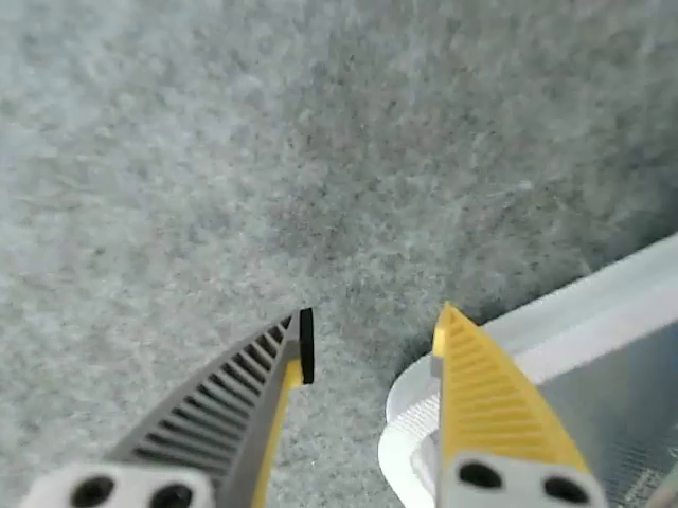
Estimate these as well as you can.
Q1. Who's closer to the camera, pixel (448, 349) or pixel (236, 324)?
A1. pixel (448, 349)

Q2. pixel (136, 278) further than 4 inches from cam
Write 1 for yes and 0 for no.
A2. 1

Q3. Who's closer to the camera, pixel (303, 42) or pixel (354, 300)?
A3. pixel (303, 42)

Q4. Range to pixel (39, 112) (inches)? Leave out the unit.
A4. 4.9

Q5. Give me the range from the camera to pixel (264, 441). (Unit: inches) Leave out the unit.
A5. 3.6

